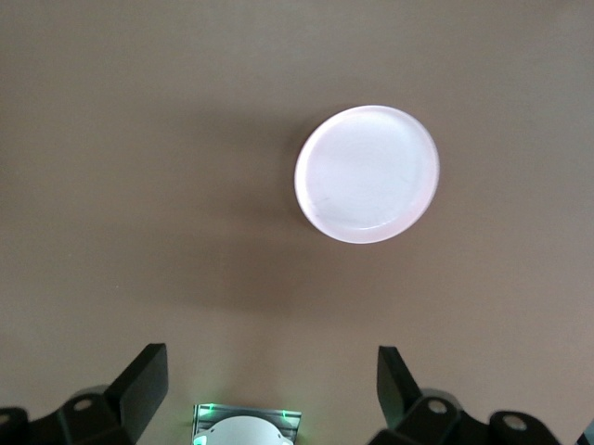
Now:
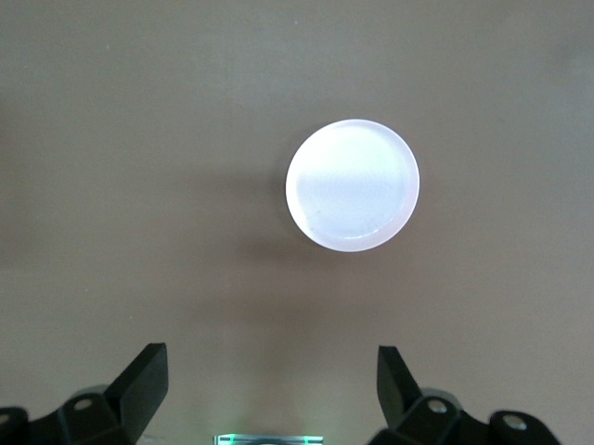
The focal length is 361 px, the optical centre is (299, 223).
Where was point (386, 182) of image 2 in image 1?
[401, 175]
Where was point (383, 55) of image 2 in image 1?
[421, 36]
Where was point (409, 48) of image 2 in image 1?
[450, 32]
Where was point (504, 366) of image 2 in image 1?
[484, 362]
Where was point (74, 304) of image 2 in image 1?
[57, 267]
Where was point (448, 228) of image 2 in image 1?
[456, 228]
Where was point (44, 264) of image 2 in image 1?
[24, 223]
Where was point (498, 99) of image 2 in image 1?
[533, 101]
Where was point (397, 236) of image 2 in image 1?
[403, 231]
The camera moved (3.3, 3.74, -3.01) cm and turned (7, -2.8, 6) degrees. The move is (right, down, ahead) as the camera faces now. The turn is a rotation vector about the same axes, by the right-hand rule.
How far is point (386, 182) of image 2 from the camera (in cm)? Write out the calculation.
Match in image 1: (401, 175)
Lens distortion: small
With the camera's turn undone = (401, 175) rotated by (-7, 2.8, -6) degrees = (416, 208)
Disparity in x = 416 - 386 = 30 px
Pixels from centre = 416 - 299 = 117 px
Depth = (focal length × move right - pixels from centre × move ahead) / disparity = (361 × 3.3 - 117 × (-3.01)) / 30 = (1191.3 - (-352.17)) / 30 = 1543.47 / 30 = 51.4 cm
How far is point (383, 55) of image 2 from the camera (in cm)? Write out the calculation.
Match in image 1: (421, 36)
Lens distortion: small
With the camera's turn undone = (421, 36) rotated by (-7, 2.8, -6) degrees = (416, 74)
Disparity in x = 416 - 383 = 33 px
Pixels from centre = 416 - 299 = 117 px
Depth = (focal length × move right - pixels from centre × move ahead) / disparity = (361 × 3.3 - 117 × (-3.01)) / 33 = (1191.3 - (-352.17)) / 33 = 1543.47 / 33 = 46.8 cm
